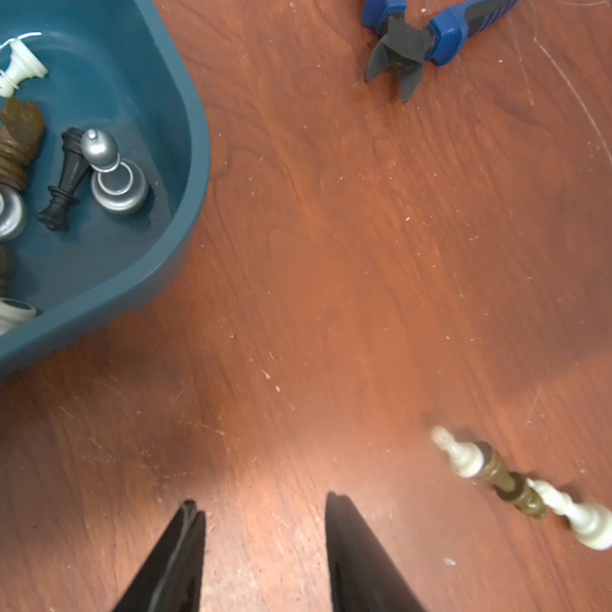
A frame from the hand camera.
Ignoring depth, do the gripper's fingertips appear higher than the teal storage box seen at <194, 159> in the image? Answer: No.
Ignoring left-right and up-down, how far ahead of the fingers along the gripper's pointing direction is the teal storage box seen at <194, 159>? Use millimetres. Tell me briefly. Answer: I'd say 56 mm.
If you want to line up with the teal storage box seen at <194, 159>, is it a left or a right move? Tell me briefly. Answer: Confirmed: left.
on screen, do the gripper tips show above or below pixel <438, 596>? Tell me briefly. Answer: In the shot, the gripper tips are above pixel <438, 596>.
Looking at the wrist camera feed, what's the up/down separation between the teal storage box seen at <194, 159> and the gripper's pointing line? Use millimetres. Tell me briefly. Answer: That's 79 mm up, gripper frame.
